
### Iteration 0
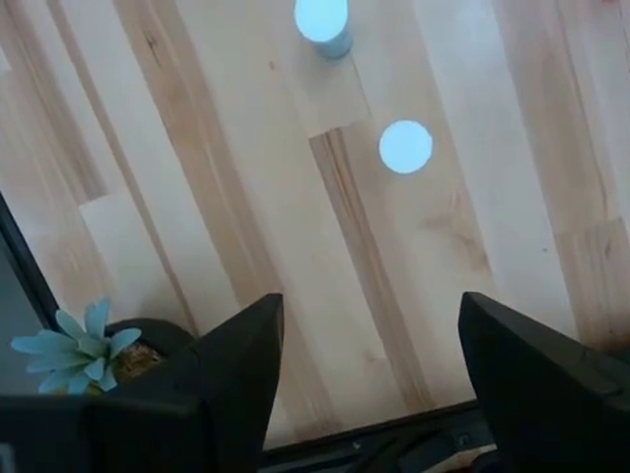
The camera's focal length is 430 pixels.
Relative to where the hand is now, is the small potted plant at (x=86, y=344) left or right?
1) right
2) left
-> 2) left
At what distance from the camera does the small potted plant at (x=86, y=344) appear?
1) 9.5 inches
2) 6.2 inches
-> 1) 9.5 inches

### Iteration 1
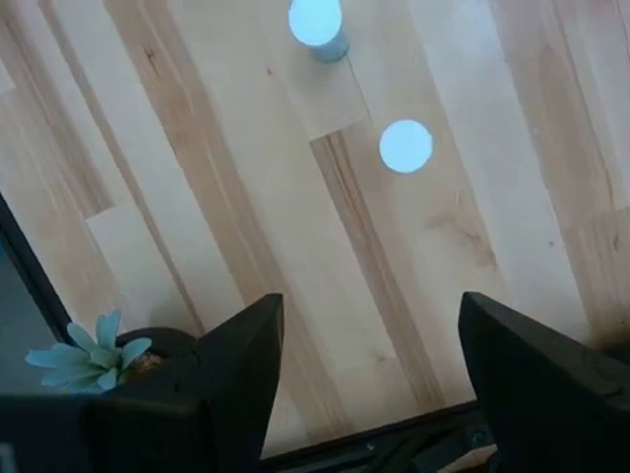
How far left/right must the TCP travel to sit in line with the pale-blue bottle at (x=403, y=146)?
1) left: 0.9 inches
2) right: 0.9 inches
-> 2) right: 0.9 inches

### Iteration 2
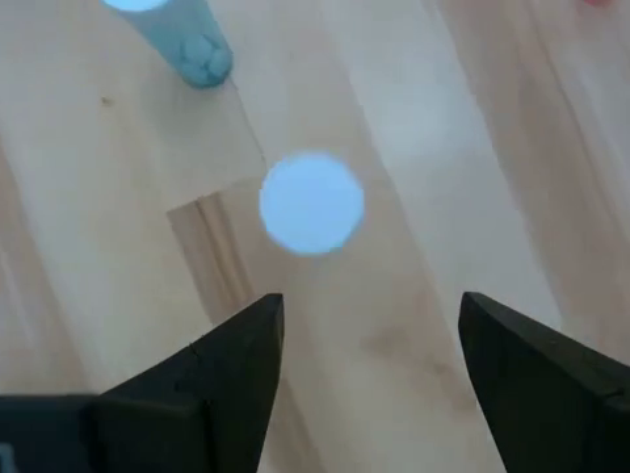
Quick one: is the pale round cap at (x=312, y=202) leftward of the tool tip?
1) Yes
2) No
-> 1) Yes
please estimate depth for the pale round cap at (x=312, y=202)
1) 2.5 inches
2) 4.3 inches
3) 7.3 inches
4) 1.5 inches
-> 2) 4.3 inches

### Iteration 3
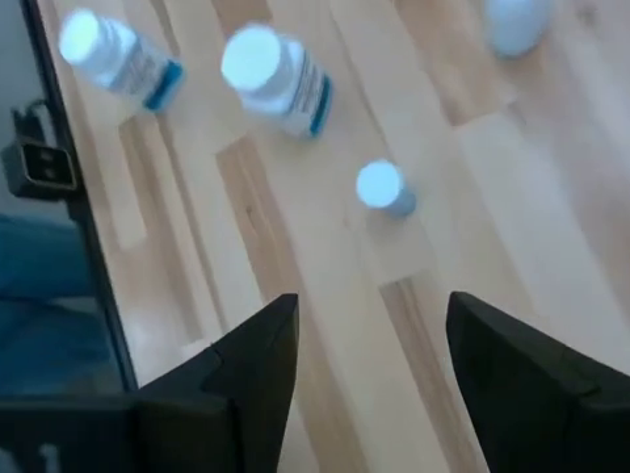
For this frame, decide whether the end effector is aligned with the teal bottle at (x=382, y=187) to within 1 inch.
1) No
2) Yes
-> 2) Yes
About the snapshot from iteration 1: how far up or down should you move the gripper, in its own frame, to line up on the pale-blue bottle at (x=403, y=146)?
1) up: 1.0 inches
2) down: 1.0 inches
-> 1) up: 1.0 inches
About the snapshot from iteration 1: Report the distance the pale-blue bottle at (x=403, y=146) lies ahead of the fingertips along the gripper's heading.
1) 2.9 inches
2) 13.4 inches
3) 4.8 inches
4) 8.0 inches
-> 3) 4.8 inches
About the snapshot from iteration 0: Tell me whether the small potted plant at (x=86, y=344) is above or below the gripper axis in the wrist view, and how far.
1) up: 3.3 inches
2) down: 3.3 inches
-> 2) down: 3.3 inches
